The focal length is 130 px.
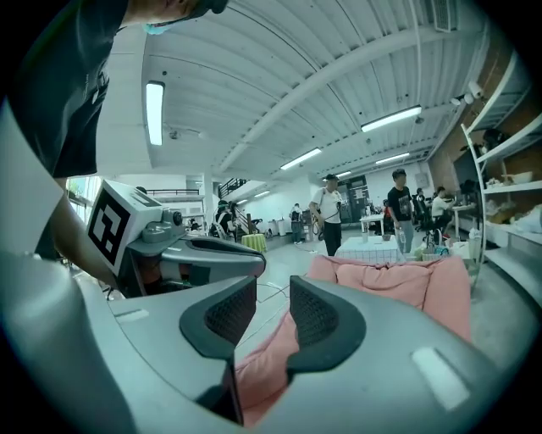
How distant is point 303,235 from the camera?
4.927 m

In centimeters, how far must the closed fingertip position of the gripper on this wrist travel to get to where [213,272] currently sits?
5.0

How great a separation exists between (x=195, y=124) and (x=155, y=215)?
2565 mm

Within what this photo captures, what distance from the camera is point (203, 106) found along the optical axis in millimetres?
1449

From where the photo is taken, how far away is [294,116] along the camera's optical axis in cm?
200.5

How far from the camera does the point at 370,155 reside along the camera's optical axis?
3726 mm

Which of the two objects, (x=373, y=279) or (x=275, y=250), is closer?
(x=373, y=279)

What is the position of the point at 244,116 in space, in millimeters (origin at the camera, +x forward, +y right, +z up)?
(1872, -490, 1679)

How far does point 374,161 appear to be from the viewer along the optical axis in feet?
12.111

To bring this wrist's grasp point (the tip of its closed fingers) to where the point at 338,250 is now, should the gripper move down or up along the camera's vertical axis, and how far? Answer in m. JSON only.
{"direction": "down", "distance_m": 0.351}

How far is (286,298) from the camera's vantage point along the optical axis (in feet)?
4.850

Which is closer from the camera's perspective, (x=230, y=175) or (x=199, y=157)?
(x=199, y=157)

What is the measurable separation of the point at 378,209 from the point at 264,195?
4611 millimetres

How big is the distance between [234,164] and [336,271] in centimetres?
386.4

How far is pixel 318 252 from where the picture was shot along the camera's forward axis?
3329mm

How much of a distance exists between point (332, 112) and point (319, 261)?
8.708 ft

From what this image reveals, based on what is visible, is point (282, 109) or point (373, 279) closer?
point (373, 279)

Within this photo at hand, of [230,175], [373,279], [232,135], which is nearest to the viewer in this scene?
[373,279]

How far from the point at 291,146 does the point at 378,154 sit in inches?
130.71

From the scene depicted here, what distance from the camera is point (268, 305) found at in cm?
137.6

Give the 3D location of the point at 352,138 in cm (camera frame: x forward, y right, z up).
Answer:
(263.8, 201.7, 189.1)

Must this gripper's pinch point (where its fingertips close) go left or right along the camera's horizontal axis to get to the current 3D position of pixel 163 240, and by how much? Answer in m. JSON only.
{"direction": "left", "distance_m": 0.117}

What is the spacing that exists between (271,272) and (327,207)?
162.8 cm

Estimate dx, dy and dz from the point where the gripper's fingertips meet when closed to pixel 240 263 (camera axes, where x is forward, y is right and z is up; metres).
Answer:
(0.012, -0.025, 0.005)

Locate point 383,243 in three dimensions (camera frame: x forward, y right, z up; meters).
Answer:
(1.098, 1.184, -0.322)

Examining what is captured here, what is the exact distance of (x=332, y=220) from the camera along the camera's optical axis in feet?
6.006

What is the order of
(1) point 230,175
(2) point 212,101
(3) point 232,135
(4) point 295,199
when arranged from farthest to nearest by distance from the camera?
(4) point 295,199, (1) point 230,175, (3) point 232,135, (2) point 212,101
